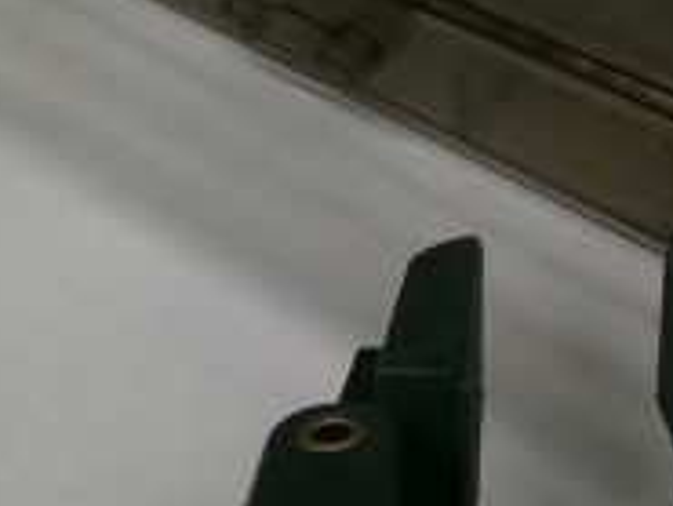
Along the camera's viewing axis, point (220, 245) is 0.161 metres out.
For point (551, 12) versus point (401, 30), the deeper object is point (401, 30).
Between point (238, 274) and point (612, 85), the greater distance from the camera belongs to point (238, 274).
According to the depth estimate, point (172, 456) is 0.138 metres from the camera.
